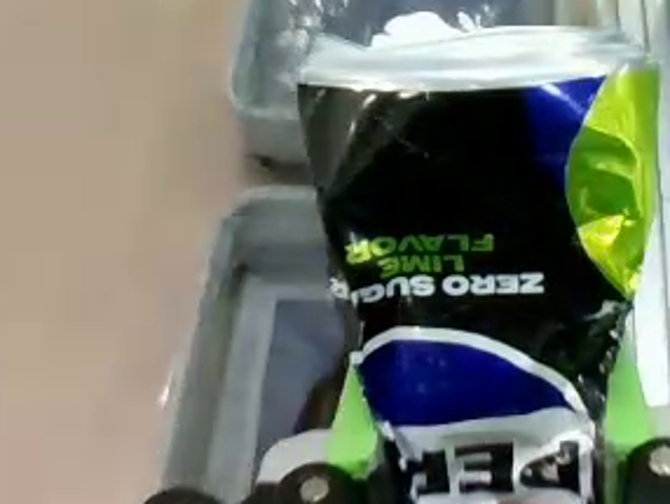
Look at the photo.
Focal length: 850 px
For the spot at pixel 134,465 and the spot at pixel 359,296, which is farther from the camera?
the spot at pixel 134,465
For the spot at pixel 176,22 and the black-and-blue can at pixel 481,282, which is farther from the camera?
the spot at pixel 176,22
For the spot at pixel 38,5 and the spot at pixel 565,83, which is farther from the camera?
the spot at pixel 38,5
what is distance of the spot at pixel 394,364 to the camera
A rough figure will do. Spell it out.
twelve centimetres
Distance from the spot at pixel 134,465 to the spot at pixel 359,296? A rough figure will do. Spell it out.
forty-four centimetres
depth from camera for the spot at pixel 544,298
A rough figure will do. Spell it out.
eleven centimetres
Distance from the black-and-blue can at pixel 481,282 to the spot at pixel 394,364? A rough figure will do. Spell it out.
two centimetres
